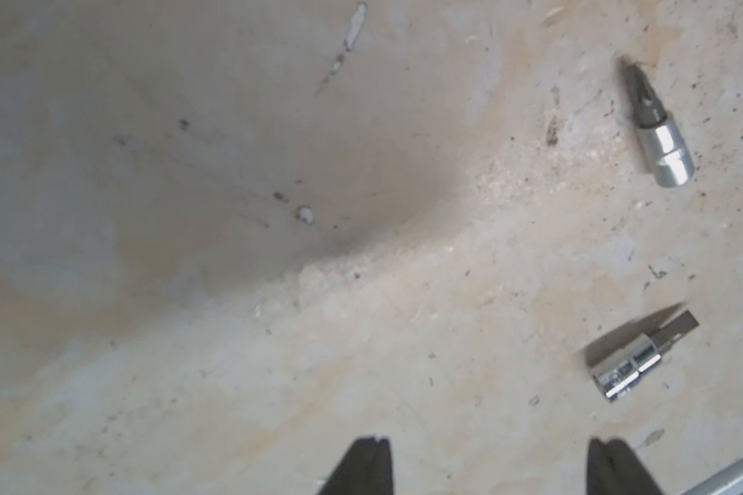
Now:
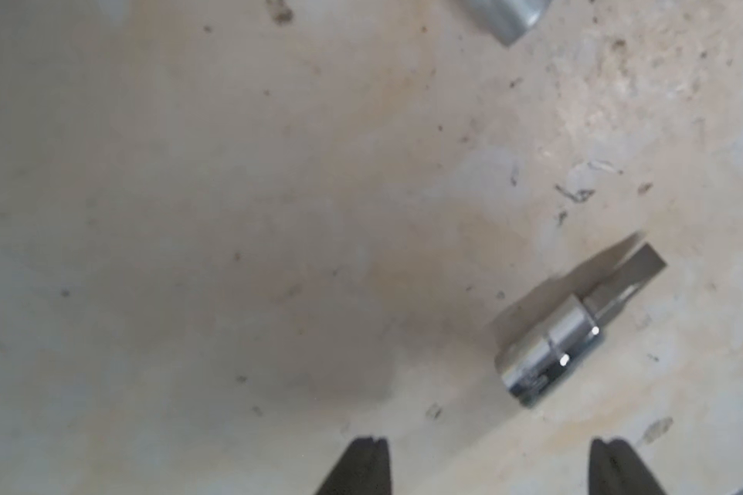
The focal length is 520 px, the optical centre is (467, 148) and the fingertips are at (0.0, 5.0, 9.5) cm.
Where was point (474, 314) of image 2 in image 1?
[580, 337]
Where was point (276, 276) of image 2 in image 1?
[483, 289]
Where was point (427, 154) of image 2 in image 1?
[592, 233]
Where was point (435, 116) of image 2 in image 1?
[604, 212]
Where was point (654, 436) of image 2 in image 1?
[651, 441]
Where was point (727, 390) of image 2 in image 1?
[698, 415]
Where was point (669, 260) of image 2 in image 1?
[692, 323]
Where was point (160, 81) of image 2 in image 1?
[475, 159]
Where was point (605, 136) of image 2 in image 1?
[682, 242]
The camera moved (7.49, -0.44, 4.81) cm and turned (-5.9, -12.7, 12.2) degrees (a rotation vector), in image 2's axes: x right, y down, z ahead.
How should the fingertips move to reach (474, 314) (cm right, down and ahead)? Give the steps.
Same point in image 1: (580, 337)
Lens distortion: small
Corrected for the turn = (580, 337) rotated by (5.9, 12.7, -12.2) degrees = (738, 250)
Shift in x = 738 - 474 = 264 px
Pixels from centre = 738 - 467 = 271 px
Depth = (focal length * move right - pixels from centre * move ahead) / shift = (520 * 7.49 - 271 * 4.81) / 264 = (3894.8 - 1303.51) / 264 = 2591.29 / 264 = 9.8 cm
Right of the camera: about 0.1 cm
Down from the camera: about 2.9 cm
Offset = (right, down, depth) - fingertips = (0.1, 2.9, 9.8) - (0.0, 5.0, 9.5) = (0.1, -2.1, 0.3) cm
Would the fingertips close on that exact spot? maybe
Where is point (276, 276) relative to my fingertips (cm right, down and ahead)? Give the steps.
Same point in image 1: (483, 289)
Lens distortion: small
Corrected for the turn = (483, 289) rotated by (5.9, 12.7, -12.2) degrees = (623, 218)
Shift in x = 623 - 276 = 347 px
Pixels from centre = 623 - 467 = 156 px
Depth = (focal length * move right - pixels from centre * move ahead) / shift = (520 * 7.49 - 156 * 4.81) / 347 = (3894.8 - 750.36) / 347 = 3144.44 / 347 = 9.1 cm
Right of the camera = (x - centre x) * depth / focal length = (276 - 467) * 9.1 / 520 = -3.3 cm
Down from the camera = (y - centre y) * depth / focal length = (276 - 148) * 9.1 / 520 = 2.2 cm
Offset = (right, down, depth) - fingertips = (-3.3, 2.2, 9.1) - (0.0, 5.0, 9.5) = (-3.3, -2.8, -0.4) cm
Would the fingertips close on that exact spot? no
